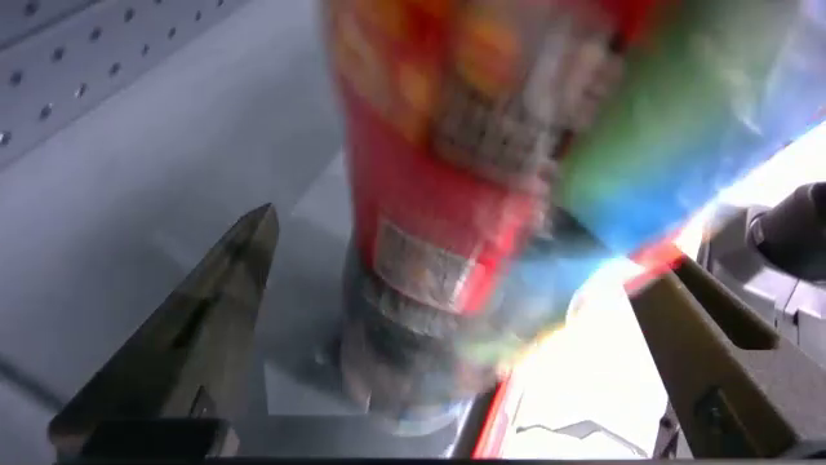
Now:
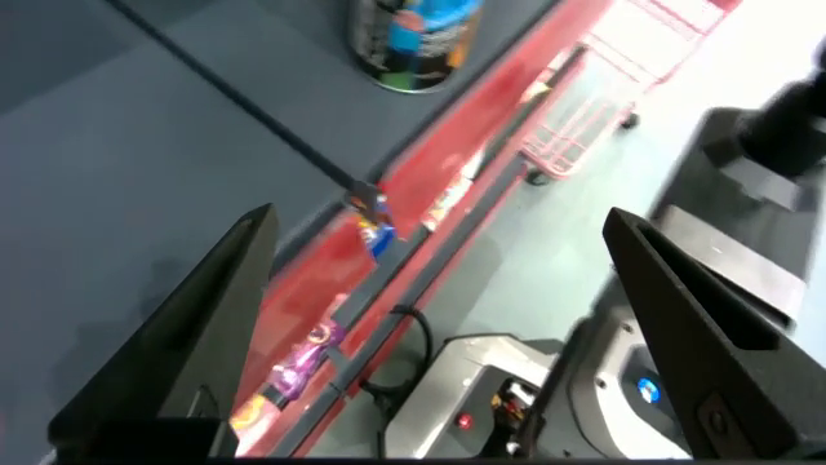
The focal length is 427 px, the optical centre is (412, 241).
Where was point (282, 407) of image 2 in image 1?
out of view
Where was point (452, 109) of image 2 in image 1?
[481, 427]
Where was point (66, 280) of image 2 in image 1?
out of view
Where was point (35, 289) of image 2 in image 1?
out of view
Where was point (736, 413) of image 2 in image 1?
on the gripper
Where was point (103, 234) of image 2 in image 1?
out of view
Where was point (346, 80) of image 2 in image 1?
[348, 425]
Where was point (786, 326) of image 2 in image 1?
out of view
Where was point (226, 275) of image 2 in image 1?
on the gripper
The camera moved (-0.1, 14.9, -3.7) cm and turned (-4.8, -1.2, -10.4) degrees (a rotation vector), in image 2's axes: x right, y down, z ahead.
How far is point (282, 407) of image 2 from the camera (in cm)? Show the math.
In image 1: out of view, so can't triangulate
Depth ≈ 53.0 cm
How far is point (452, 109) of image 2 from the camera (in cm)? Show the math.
In image 1: (481, 427)
Lens distortion: small
With the camera's turn undone = (481, 427) rotated by (4.8, 1.2, 10.4) degrees = (457, 396)
Shift in y = 396 - 109 = 287 px
Pixels from centre = 396 - 241 = 155 px
Depth = (focal length · move down - pixels from centre · move ahead) / shift = (427 · 14.9 - 155 · (-3.7)) / 287 = (6362.3 - (-573.5)) / 287 = 6935.8 / 287 = 24.2 cm
